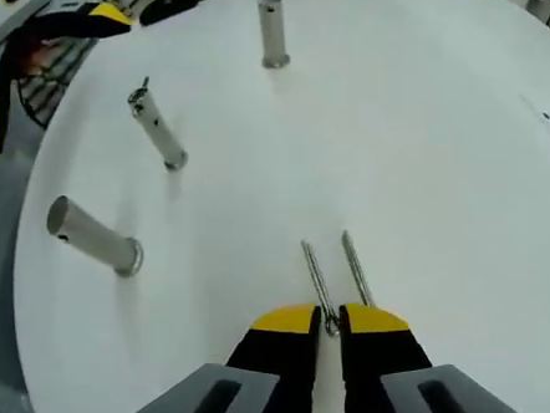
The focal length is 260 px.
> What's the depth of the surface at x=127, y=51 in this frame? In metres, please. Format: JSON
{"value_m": 0.303}
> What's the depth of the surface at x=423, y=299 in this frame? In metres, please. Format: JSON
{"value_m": 0.117}
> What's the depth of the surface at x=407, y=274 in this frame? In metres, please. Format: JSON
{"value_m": 0.125}
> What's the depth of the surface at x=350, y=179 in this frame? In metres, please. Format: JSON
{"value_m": 0.156}
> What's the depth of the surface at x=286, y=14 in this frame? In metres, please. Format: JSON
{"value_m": 0.282}
